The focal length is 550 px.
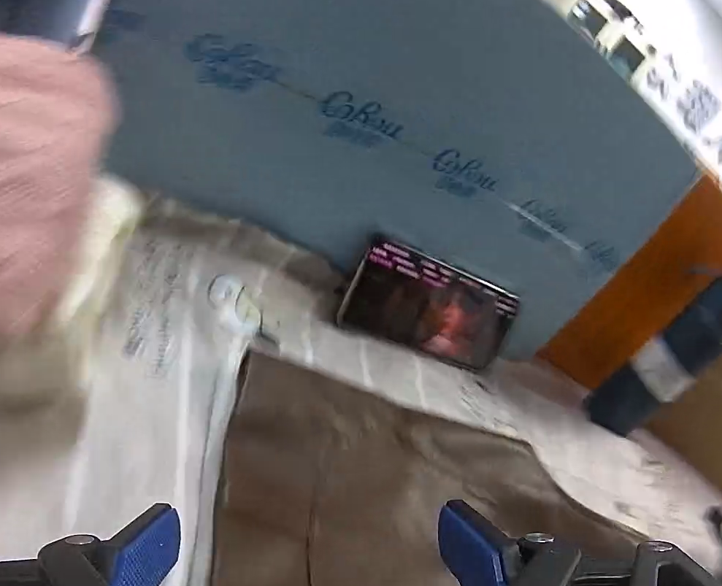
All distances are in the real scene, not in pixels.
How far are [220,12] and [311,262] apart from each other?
0.174 meters

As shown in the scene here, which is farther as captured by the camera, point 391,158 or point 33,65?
point 391,158

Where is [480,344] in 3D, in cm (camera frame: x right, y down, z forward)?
(9.4, 3.8, 42.2)

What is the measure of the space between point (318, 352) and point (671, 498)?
0.450 metres

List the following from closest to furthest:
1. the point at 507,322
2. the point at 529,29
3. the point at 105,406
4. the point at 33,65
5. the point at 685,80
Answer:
the point at 33,65 → the point at 105,406 → the point at 529,29 → the point at 507,322 → the point at 685,80

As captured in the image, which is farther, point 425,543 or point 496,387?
point 496,387

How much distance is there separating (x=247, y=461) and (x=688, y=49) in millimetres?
4894

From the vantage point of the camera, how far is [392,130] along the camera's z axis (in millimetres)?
316

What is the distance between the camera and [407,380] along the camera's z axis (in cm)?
37.3

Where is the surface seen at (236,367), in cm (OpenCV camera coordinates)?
(-6.5, 3.8, 27.8)

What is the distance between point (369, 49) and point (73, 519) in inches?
10.72

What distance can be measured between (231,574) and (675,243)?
46.4 cm

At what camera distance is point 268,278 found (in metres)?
0.348

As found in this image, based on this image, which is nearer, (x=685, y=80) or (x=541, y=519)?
(x=541, y=519)

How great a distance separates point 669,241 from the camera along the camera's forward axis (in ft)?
1.472

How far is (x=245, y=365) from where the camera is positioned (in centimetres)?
27.9

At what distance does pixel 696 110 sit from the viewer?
12.218 feet

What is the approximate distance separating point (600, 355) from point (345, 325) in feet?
1.009

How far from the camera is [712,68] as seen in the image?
12.038 ft

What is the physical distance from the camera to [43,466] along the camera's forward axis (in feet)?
0.588

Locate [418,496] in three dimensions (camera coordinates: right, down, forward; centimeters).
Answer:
(3.2, 10.7, 27.4)

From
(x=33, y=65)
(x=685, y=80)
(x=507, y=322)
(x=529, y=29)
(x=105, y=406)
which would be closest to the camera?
(x=33, y=65)

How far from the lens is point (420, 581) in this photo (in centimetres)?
23.4
